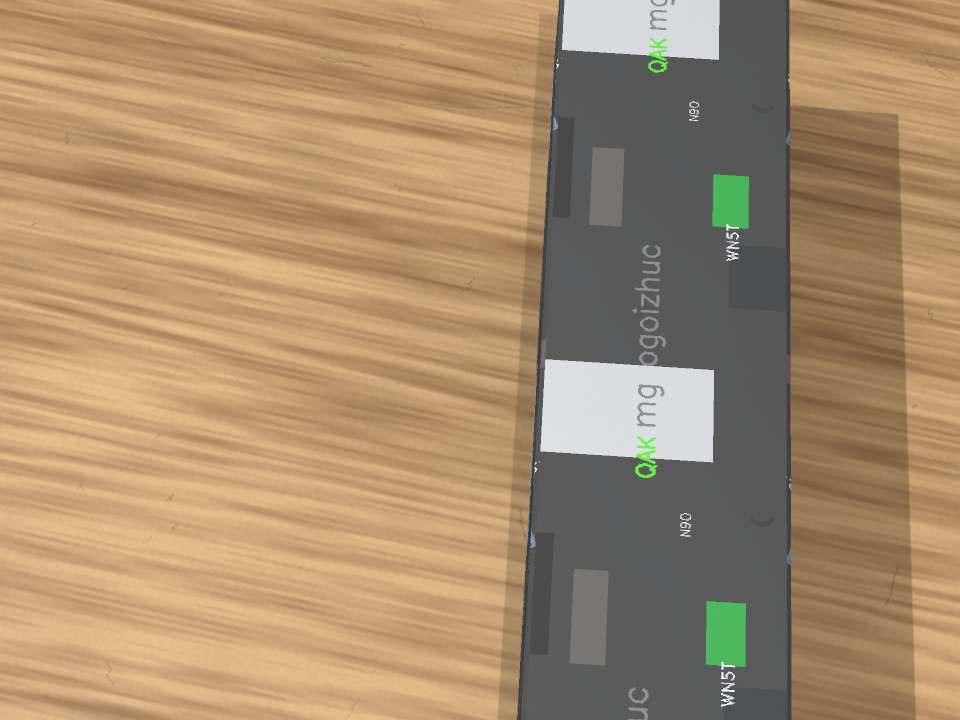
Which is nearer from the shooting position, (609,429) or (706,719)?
(706,719)

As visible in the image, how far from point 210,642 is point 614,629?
0.261 feet

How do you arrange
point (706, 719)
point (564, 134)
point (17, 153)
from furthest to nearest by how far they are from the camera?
point (17, 153) > point (564, 134) > point (706, 719)

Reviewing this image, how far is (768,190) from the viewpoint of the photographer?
0.487 metres

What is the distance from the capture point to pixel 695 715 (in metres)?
0.432

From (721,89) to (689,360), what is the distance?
0.193ft

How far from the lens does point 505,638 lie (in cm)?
48.2

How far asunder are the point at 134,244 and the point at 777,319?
0.423 ft

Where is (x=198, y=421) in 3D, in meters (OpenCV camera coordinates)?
(-0.052, 0.011, 0.504)

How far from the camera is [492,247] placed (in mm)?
526

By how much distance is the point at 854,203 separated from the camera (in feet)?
1.752

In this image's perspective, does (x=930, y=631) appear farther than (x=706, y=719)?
Yes

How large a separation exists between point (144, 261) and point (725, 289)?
0.381 ft

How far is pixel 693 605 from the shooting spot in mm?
443

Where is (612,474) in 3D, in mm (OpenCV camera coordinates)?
(22, 19, 455)

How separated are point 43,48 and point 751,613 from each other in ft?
0.649

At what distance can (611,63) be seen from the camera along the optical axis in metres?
0.501

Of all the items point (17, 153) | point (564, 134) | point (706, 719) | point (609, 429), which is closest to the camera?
point (706, 719)

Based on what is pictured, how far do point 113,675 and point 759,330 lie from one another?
12.6 cm

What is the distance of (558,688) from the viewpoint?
43.4 centimetres

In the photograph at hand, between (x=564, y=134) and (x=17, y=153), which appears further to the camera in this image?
(x=17, y=153)

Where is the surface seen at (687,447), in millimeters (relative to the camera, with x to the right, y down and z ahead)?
(35, 15, 458)

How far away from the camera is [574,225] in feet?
1.581
